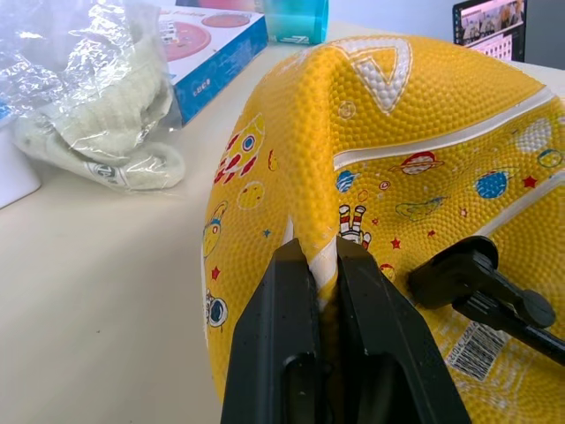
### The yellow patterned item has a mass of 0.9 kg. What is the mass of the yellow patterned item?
The yellow patterned item has a mass of 0.9 kg.

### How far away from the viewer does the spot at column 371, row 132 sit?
It's roughly 10.7 cm from the lens.

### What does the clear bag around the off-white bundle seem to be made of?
It seems to be made of thin, clear plastic.

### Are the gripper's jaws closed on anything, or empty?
Closed on the yellow fabric.

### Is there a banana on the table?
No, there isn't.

